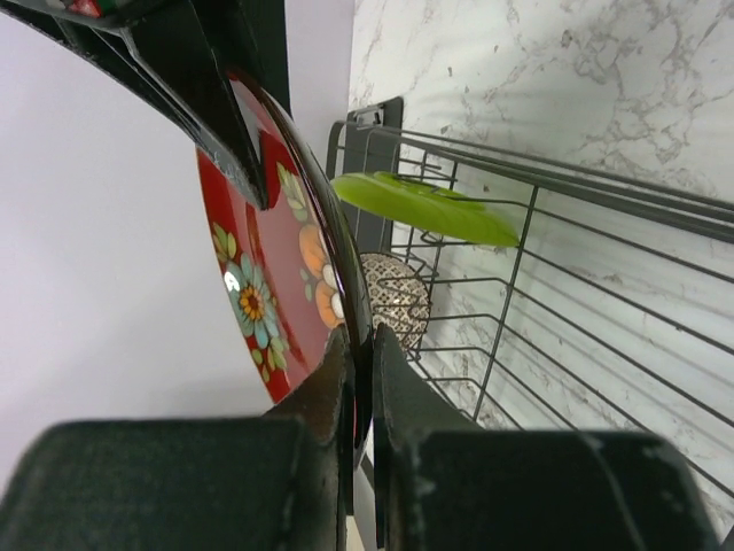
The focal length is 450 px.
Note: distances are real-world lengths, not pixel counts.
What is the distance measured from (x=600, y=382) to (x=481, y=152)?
0.720ft

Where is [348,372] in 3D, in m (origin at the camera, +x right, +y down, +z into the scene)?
(-0.006, 0.021, 0.101)

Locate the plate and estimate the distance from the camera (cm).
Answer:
(270,277), 21.0 cm

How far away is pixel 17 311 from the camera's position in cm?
61.6

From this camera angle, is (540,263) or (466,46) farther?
(466,46)

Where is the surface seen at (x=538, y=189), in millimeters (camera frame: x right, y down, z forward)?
(124, -66, 337)

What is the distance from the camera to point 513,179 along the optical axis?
36.5 cm

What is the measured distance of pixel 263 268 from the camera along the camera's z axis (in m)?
0.21

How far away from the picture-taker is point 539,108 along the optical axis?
0.34 metres

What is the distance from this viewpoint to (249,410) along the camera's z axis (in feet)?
2.58

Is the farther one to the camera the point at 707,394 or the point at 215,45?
the point at 707,394

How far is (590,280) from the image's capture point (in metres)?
0.29

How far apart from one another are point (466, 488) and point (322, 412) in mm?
49

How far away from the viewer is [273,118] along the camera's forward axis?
0.13m

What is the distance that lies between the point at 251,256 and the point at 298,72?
1.854 ft

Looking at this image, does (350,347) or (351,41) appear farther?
(351,41)

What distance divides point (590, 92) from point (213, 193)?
0.25 m

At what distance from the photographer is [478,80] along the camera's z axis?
405mm
